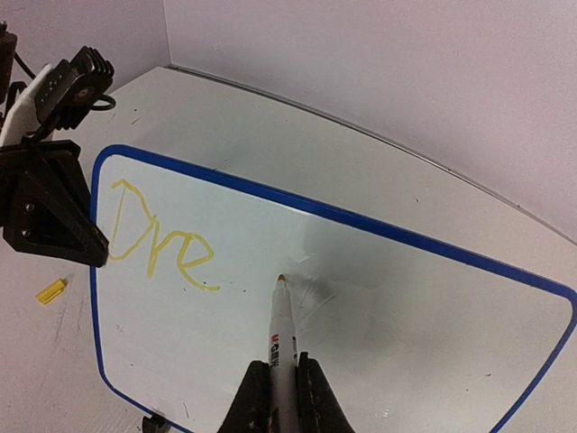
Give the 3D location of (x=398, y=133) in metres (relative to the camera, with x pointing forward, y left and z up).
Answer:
(0.518, -0.210, 0.152)

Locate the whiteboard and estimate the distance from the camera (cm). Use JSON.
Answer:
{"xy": [415, 311], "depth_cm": 14.0}

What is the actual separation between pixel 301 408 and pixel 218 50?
693 mm

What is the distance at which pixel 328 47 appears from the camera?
18.76 inches

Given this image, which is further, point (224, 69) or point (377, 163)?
point (224, 69)

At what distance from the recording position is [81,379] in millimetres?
240

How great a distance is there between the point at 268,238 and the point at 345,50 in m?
0.445

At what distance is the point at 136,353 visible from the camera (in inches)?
7.69

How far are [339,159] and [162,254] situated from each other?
0.356 meters

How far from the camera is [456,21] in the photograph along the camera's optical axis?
33.1cm

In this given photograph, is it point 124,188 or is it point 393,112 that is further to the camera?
point 393,112

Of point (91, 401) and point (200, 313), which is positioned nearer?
point (200, 313)

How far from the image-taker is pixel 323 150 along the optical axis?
47.6 centimetres

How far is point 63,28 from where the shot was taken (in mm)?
411

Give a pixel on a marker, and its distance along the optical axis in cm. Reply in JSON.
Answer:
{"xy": [281, 338], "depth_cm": 10.5}

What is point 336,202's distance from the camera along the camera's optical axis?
1.337 ft

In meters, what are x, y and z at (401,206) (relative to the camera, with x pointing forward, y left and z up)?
(0.412, -0.168, 0.017)

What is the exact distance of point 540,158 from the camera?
1.239 ft

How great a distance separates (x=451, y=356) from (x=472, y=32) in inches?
16.75
